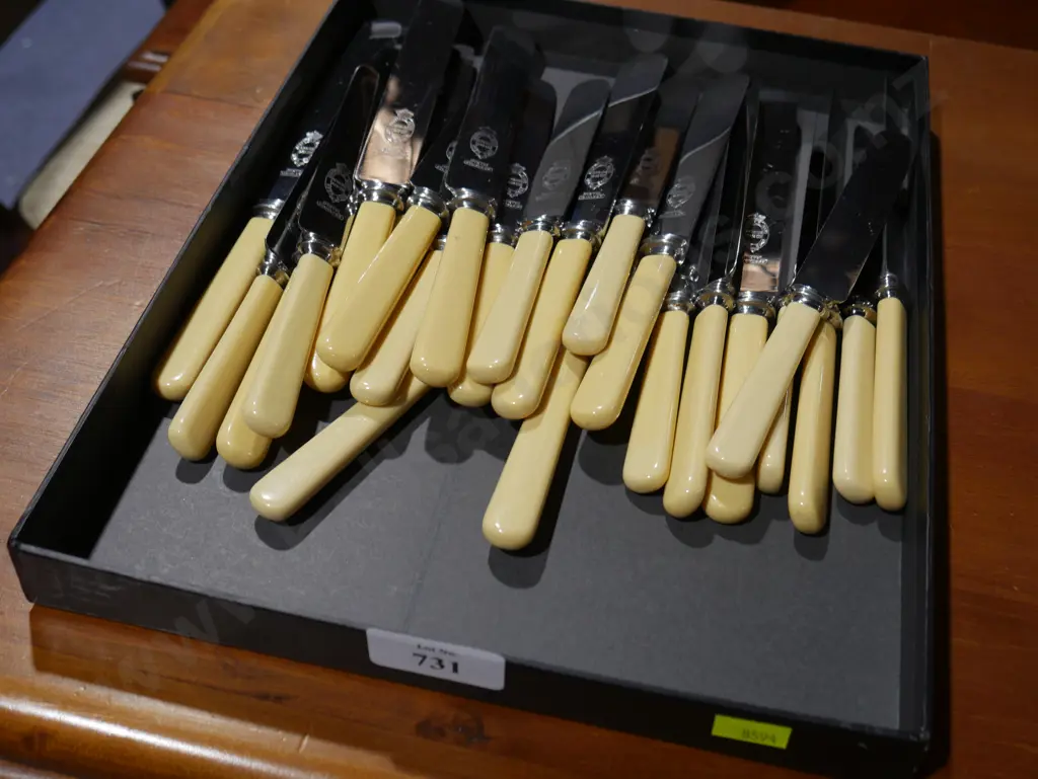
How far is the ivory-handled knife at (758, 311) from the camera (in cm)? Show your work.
Opposite edges: (782, 101), (726, 524)
True size parallel to the image plane: about 17.1 cm
Size in the image = sqrt((782 - 726)^2 + (524 - 101)^2) = 427 px
Focal length: about 1320 px
Depth = focal length * true size / size in the image = 1320 * 17.1 / 427 = 52.9 cm
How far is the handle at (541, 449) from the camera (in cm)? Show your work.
Opposite edges: (567, 351), (501, 548)
True size parallel to the image plane: about 7.4 cm
Size in the image = sqrt((567 - 501)^2 + (548 - 351)^2) = 208 px
Depth = focal length * true size / size in the image = 1320 * 7.4 / 208 = 47.0 cm
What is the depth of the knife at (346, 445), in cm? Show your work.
Opposite edges: (257, 514), (413, 376)
True size parallel to the image plane: about 7.6 cm
Size in the image = sqrt((413 - 257)^2 + (514 - 376)^2) = 208 px
Depth = focal length * true size / size in the image = 1320 * 7.6 / 208 = 48.2 cm
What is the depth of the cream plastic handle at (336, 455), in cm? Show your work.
Opposite edges: (258, 514), (412, 377)
True size parallel to the image plane: about 7.6 cm
Size in the image = sqrt((412 - 258)^2 + (514 - 377)^2) = 206 px
Depth = focal length * true size / size in the image = 1320 * 7.6 / 206 = 48.7 cm
